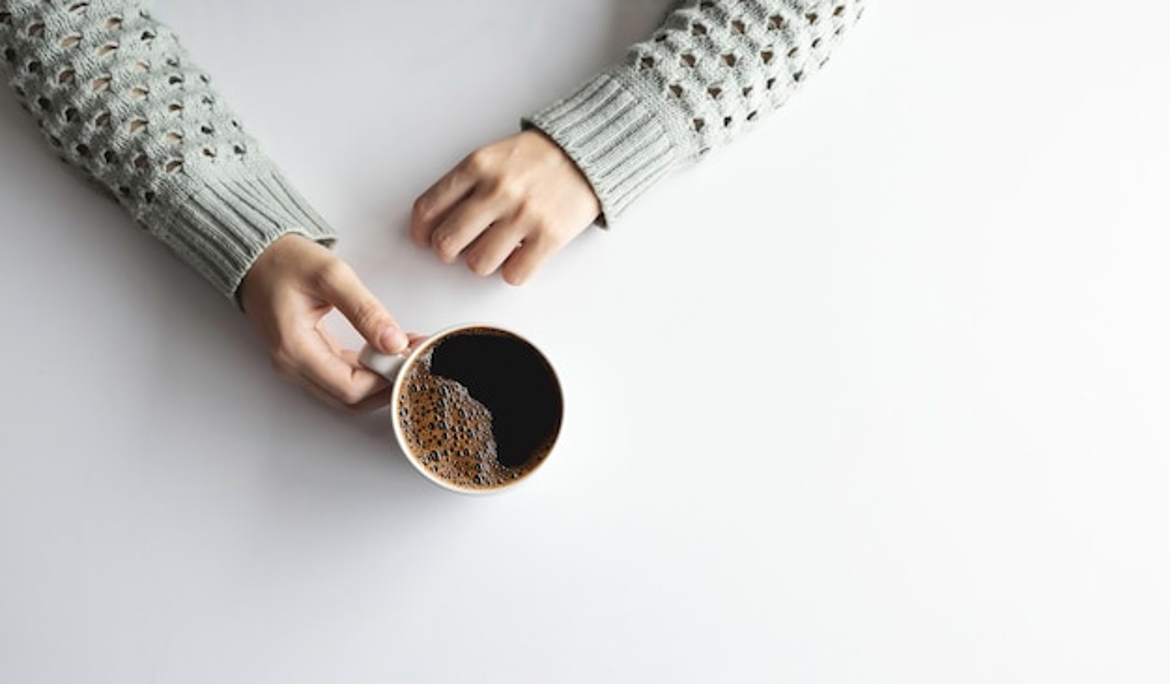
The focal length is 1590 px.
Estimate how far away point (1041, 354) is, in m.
0.865
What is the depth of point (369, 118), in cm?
86.4
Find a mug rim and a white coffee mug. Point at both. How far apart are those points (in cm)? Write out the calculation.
Mug rim: at (430, 346), depth ≈ 79.3 cm
White coffee mug: at (473, 406), depth ≈ 80.1 cm
Difference in the image plane ≈ 3.7 cm
Depth difference = 80.1 - 79.3 = 0.8 cm
Distance = √(difference in the image plane² + depth difference²) = √(3.7² + 0.8²) = 3.8 cm
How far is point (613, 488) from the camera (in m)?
0.841
